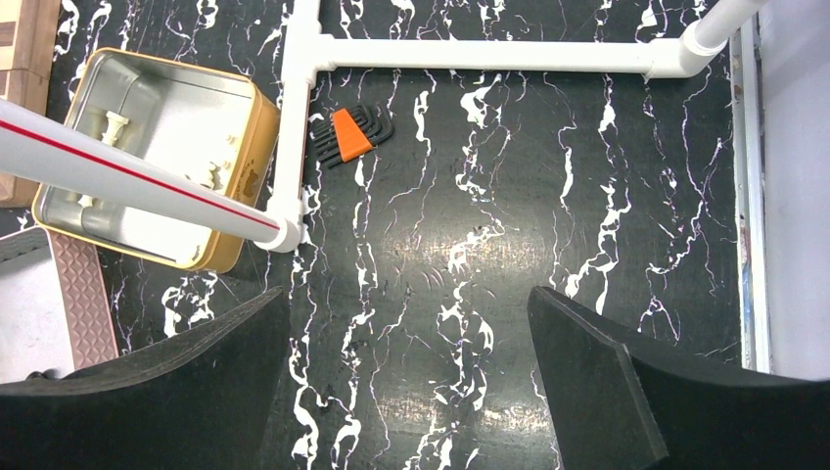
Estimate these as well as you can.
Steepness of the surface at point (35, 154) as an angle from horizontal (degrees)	84
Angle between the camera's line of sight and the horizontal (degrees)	79
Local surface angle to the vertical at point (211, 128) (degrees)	88
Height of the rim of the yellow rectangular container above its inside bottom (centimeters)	5.4
